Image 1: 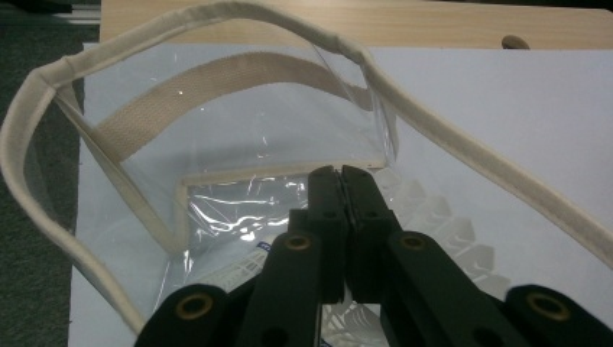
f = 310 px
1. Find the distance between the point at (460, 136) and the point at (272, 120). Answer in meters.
0.224 m
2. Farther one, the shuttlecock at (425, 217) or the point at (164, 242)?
the shuttlecock at (425, 217)
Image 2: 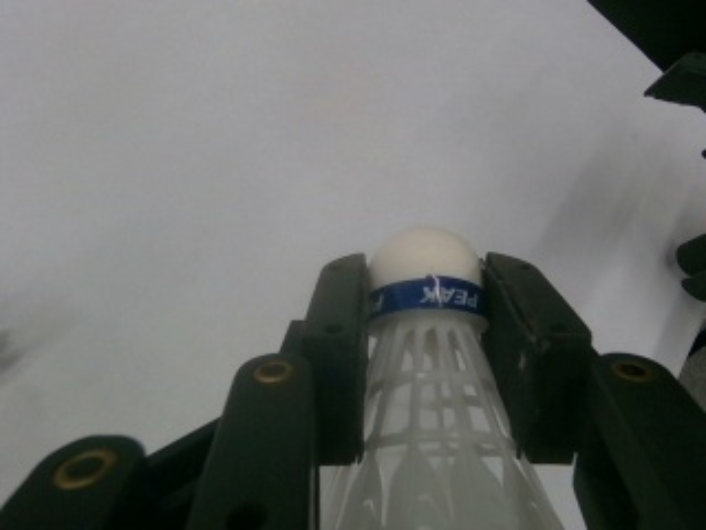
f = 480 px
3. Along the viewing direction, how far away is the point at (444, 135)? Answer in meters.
0.290 m
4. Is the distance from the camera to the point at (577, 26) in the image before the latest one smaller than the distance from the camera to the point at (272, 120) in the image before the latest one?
no
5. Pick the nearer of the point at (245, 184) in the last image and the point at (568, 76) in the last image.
the point at (245, 184) in the last image
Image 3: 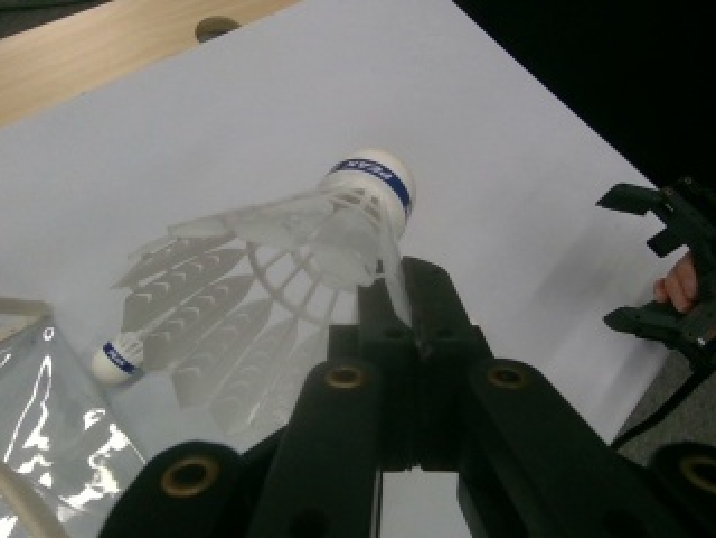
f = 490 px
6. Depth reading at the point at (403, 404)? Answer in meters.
0.081 m
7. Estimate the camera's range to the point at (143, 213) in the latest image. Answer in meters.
0.371 m
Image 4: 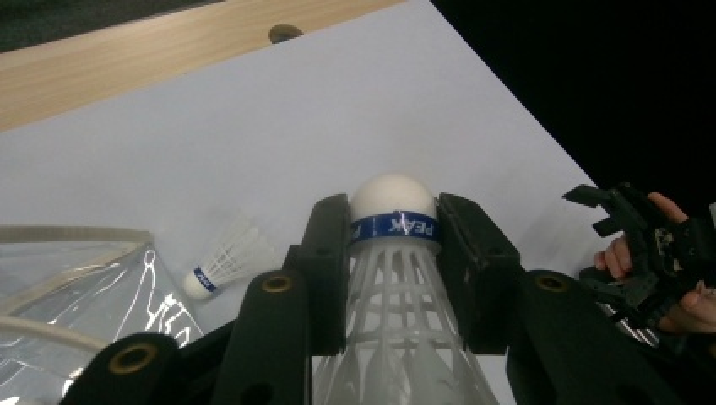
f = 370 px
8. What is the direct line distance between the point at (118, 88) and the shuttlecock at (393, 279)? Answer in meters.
0.419 m
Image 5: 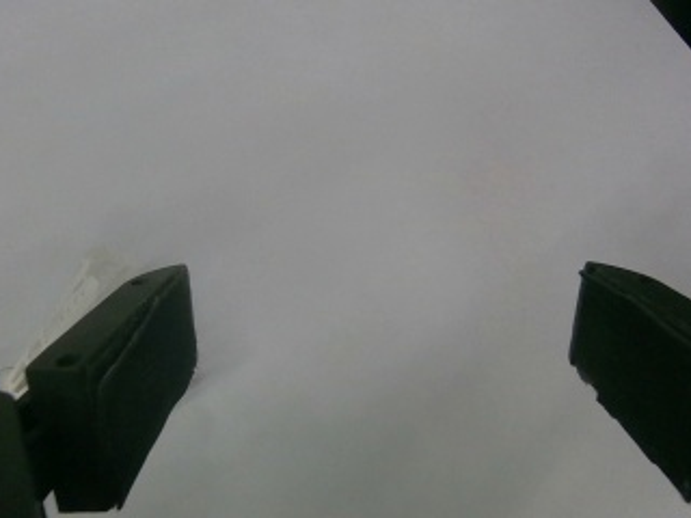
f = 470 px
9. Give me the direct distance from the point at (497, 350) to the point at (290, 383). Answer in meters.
0.113 m
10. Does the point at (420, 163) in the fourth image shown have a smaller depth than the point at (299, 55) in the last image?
no
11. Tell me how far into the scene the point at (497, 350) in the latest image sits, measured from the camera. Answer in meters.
0.253 m
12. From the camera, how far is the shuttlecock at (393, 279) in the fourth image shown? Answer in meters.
0.093 m
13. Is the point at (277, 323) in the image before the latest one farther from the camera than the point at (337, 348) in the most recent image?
no
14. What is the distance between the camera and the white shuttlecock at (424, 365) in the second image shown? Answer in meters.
0.088 m
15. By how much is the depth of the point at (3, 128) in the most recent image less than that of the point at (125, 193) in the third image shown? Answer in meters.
0.155 m
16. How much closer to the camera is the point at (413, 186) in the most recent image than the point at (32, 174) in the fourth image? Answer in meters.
0.044 m
